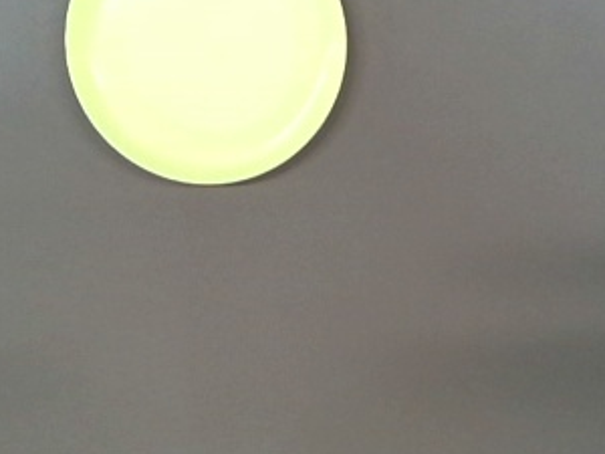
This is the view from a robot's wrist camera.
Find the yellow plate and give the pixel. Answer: (208,39)
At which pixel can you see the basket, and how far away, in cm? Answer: I don't see any basket in this image.
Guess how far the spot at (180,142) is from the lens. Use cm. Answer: Looks like 53 cm.
